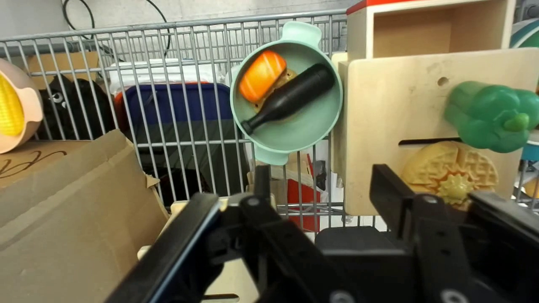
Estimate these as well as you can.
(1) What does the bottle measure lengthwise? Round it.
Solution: 11 centimeters
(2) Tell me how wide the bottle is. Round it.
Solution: 3 centimeters
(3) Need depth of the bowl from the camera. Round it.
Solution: 36 centimeters
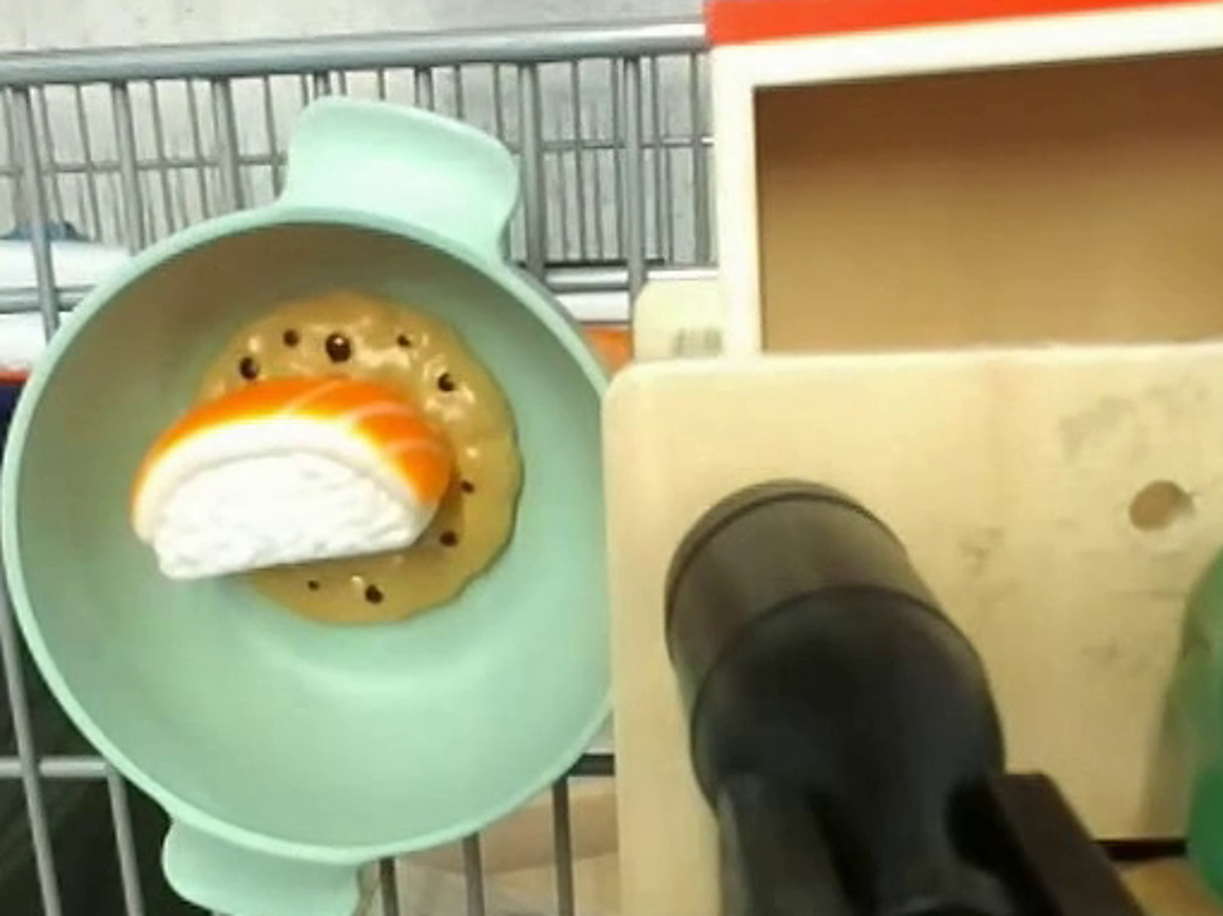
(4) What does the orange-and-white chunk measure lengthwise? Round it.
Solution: 6 centimeters
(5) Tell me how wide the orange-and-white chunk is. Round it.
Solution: 3 centimeters
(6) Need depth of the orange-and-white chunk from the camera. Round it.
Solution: 31 centimeters
